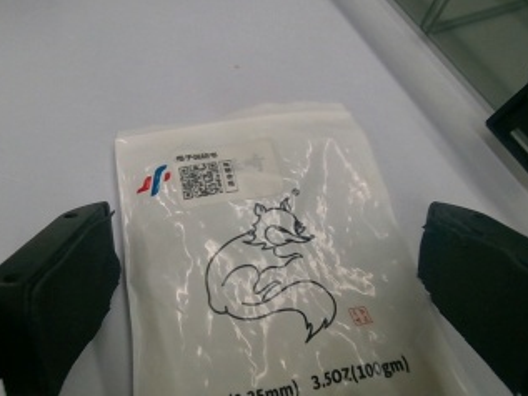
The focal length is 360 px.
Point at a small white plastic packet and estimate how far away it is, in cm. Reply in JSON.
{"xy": [282, 308], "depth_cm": 9.6}
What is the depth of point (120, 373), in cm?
8.9
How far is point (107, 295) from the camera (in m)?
0.09
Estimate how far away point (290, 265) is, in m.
0.10
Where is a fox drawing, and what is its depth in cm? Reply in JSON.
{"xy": [260, 285], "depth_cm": 9.8}
